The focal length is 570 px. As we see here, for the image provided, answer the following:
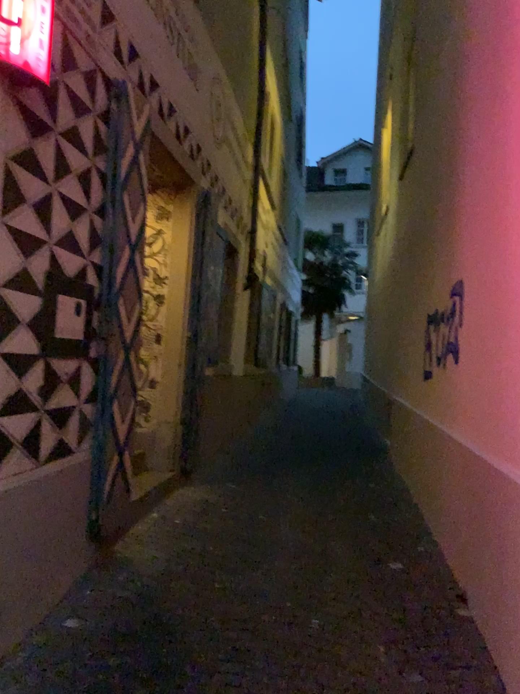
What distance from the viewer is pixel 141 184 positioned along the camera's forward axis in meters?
3.46

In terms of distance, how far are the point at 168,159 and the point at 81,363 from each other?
203 centimetres

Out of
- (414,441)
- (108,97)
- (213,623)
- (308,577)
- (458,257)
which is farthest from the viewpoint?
(414,441)

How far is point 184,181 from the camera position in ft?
15.6

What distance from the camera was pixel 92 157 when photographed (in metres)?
3.07

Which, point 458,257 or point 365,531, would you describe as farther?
point 365,531

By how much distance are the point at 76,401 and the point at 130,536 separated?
1.25 m

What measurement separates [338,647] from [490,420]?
4.45 feet

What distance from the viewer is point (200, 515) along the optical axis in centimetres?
444

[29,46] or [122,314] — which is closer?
[29,46]

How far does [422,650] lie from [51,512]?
185 cm

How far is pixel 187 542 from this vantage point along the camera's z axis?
3.84 meters

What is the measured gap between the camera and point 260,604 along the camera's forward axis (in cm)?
305

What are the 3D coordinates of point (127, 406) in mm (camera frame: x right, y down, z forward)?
(-804, 410, 3502)

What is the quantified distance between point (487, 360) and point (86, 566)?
2504mm

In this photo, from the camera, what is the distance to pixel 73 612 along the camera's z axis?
9.14ft

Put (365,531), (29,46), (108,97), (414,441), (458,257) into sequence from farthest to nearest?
(414,441), (365,531), (458,257), (108,97), (29,46)

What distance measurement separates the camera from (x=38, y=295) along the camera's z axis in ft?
8.49

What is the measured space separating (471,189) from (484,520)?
194 cm

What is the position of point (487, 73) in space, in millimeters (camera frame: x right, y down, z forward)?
(1287, -1498, 3227)

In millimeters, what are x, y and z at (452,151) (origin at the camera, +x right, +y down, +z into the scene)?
(1263, -1224, 3744)

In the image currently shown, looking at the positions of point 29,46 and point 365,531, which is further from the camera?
point 365,531

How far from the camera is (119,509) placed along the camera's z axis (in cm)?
351
